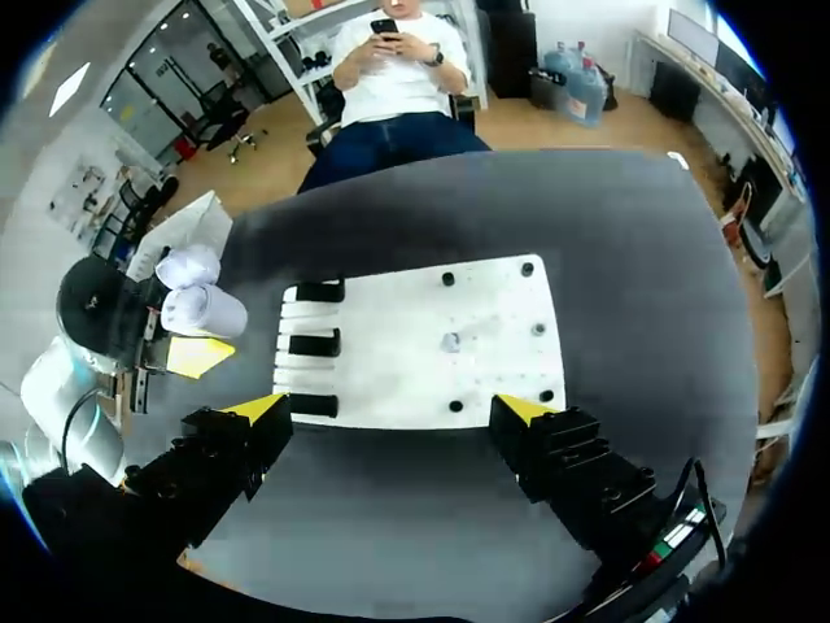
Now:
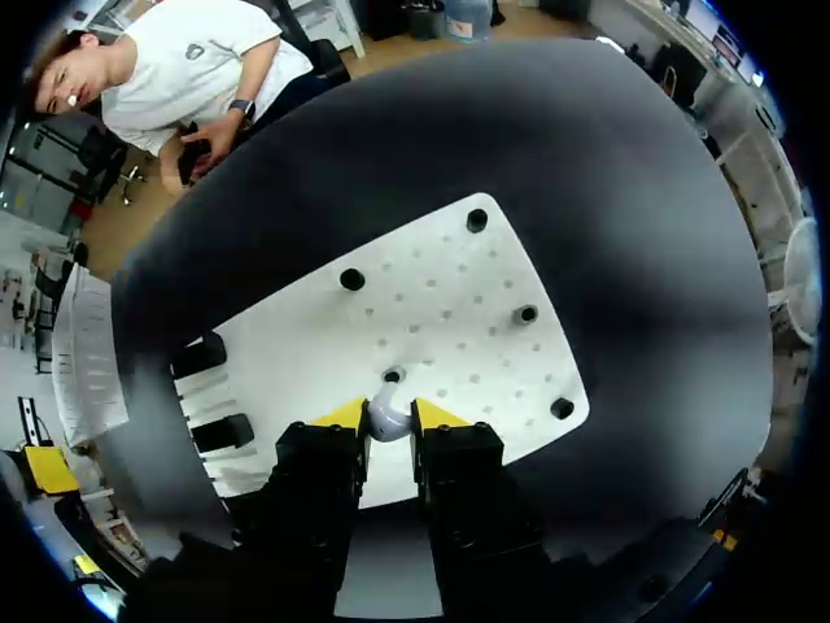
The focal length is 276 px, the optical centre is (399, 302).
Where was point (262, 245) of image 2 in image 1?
[393, 242]
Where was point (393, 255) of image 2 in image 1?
[475, 273]
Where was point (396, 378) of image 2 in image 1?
[454, 339]
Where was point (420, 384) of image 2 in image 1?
[467, 351]
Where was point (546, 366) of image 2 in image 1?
[543, 366]
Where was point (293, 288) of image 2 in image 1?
[408, 273]
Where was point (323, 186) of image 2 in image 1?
[444, 220]
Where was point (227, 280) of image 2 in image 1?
[360, 254]
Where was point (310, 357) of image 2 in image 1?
[405, 315]
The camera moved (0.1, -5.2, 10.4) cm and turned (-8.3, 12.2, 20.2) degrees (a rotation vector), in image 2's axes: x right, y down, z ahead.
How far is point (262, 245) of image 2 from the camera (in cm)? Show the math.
Match in image 1: (393, 242)
Lens distortion: too large to triangulate
Estimated depth ~ 18.7 cm
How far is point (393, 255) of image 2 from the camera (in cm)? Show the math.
Match in image 1: (475, 273)
Lens distortion: small
Without the rotation = (475, 273) rotated by (8.3, -12.2, -20.2) degrees = (395, 219)
Disparity in y = 219 - 255 = -36 px
Pixels from centre = 219 - 302 = -83 px
Depth = (focal length * move down - pixels from centre * move ahead) / disparity = (276 * (-5.2) - (-83) * 10.4) / (-36) = (-1435.2 - (-863.2)) / (-36) = -572 / (-36) = 15.9 cm
